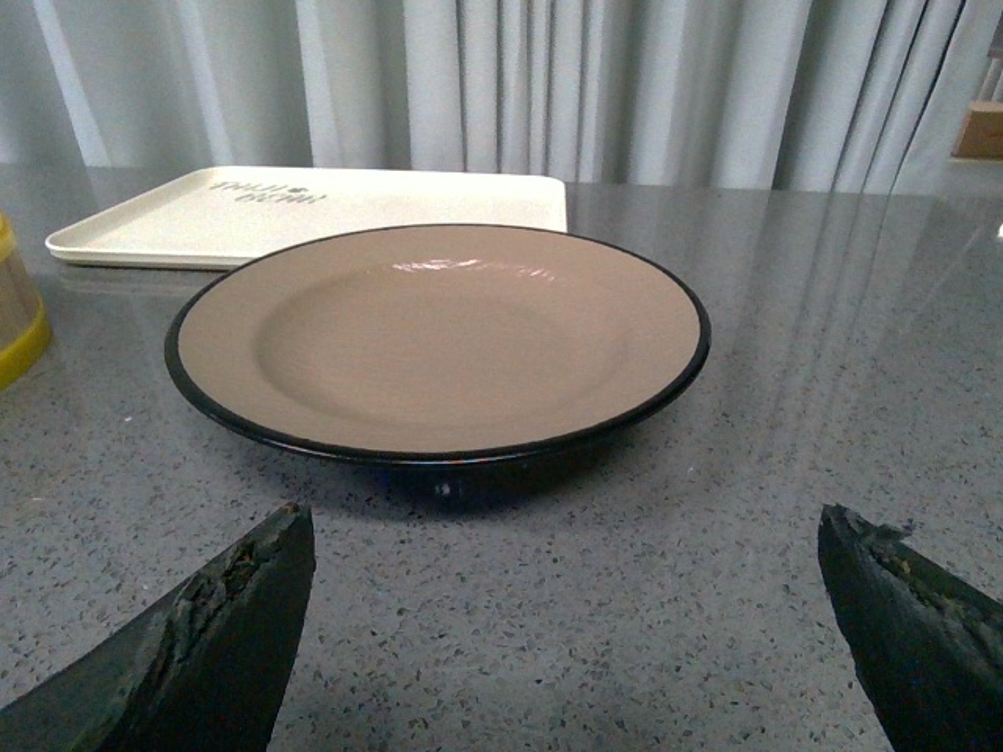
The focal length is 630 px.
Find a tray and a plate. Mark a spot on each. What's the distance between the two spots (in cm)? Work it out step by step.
Tray: pixel (217, 218), depth: about 54.0 cm
Plate: pixel (430, 343), depth: about 30.7 cm
Offset in the image plane: about 24.6 cm
Depth offset = 54.0 - 30.7 = 23.3 cm
Total distance = sqrt(offset in the image plane^2 + depth offset^2) = sqrt(24.6^2 + 23.3^2) = 33.9 cm
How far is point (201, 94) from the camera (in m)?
0.673
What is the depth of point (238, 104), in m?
0.675
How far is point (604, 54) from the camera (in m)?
0.617
